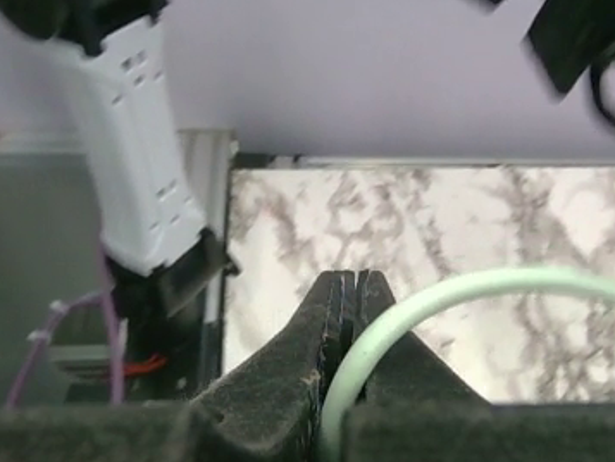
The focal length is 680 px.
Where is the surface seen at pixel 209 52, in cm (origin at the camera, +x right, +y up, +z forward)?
(-11.0, 20.2, 77.2)

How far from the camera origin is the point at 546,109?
83.5 cm

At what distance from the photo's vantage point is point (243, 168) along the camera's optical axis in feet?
2.715

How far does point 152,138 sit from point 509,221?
461 millimetres

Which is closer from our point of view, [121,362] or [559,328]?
[121,362]

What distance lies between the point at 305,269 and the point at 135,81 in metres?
0.336

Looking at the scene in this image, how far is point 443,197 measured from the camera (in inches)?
31.30

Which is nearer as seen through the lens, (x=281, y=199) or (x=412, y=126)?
(x=281, y=199)

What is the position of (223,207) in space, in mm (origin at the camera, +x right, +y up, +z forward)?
(-93, 27, 778)

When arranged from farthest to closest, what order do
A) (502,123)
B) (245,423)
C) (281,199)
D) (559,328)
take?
(502,123)
(281,199)
(559,328)
(245,423)

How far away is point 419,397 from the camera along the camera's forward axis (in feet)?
0.257

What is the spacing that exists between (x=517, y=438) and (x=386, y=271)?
0.693 meters

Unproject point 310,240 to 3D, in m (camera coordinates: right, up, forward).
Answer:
(0.005, -0.010, 0.747)

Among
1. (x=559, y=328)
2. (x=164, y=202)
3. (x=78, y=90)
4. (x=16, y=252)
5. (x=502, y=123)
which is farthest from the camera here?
(x=502, y=123)

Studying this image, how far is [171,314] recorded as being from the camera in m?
0.574

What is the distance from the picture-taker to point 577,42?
0.205 meters

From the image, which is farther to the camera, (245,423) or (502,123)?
(502,123)

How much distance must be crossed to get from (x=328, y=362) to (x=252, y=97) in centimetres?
75.0

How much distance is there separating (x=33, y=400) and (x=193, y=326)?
0.478 feet

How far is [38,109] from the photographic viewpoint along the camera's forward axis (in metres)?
0.823

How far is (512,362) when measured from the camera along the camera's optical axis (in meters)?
0.647

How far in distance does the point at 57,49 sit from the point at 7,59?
0.425m

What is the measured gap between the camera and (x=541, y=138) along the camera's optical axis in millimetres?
869
